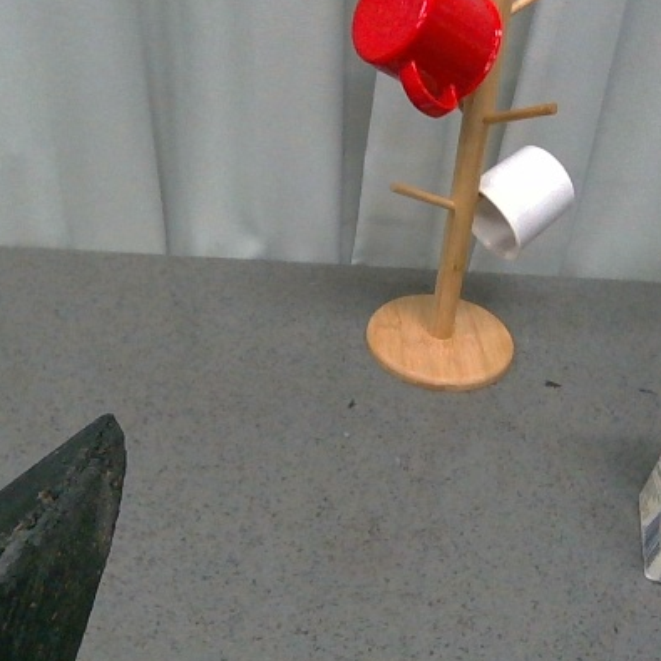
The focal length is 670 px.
<question>Before grasping the red mug @ (x=424, y=27), what lateral and vertical alignment move is needed, in centimetres?</question>
<answer>4 cm to the right; 2 cm up.</answer>
<question>Distance the end effector must still advance to draw even with the red mug @ (x=424, y=27), in centimetres?</question>
<answer>34 cm.</answer>
